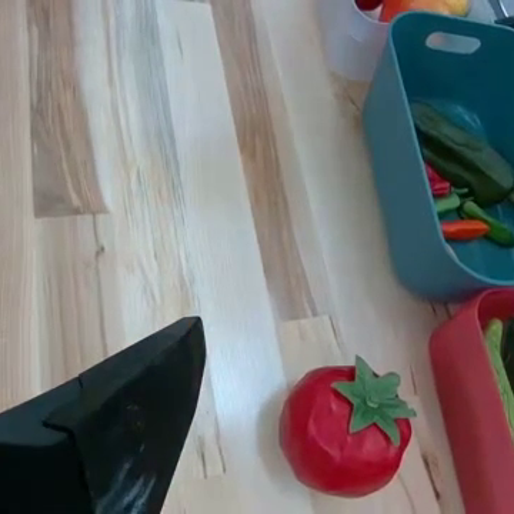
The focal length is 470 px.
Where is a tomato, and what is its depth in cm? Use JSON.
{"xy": [344, 426], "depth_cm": 22.0}
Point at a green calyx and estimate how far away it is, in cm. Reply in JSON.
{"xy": [370, 391], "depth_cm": 23.5}
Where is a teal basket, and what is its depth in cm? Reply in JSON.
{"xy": [463, 64], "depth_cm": 37.6}
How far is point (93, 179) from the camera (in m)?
0.291
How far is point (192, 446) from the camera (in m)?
0.252
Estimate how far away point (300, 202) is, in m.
0.332
